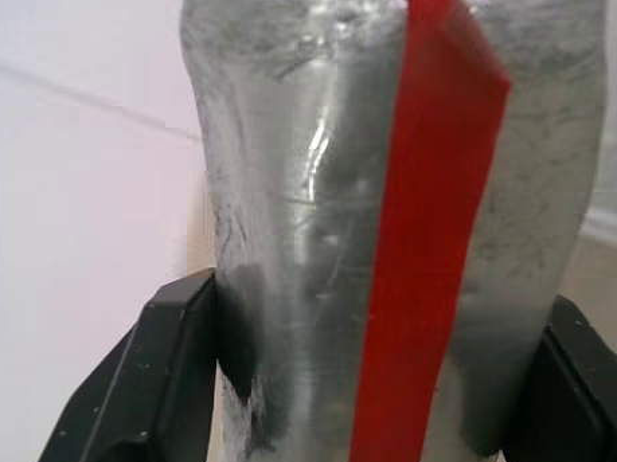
> Tell me the distance between the camera and the point at (x=582, y=328). I need it in inches. Answer in a sentence.
I'd say 2.9 inches.
> Looking at this photo, what's the depth of the point at (x=479, y=454)? I need it in inches. Tell me briefly.
Close to 3.0 inches.
> Can you tell how far the jar seen at (x=397, y=242) is from the camera? I need it in inches. Answer in a sentence.
I'd say 2.3 inches.
> distance camera the point at (x=221, y=35)
I need it in inches. Tell me briefly.
2.5 inches, roughly.
> Find the distance between the point at (x=261, y=282) and the camera. I need it in inches. Tell me briefly.
2.6 inches, roughly.
